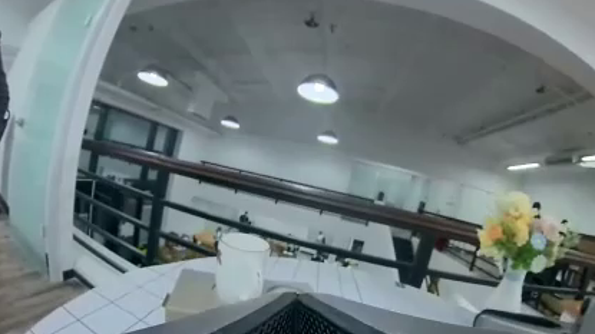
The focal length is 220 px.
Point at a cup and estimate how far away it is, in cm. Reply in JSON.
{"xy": [243, 254], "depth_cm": 27.7}
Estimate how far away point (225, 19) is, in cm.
267.0
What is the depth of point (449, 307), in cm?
52.2
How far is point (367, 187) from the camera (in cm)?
619.0
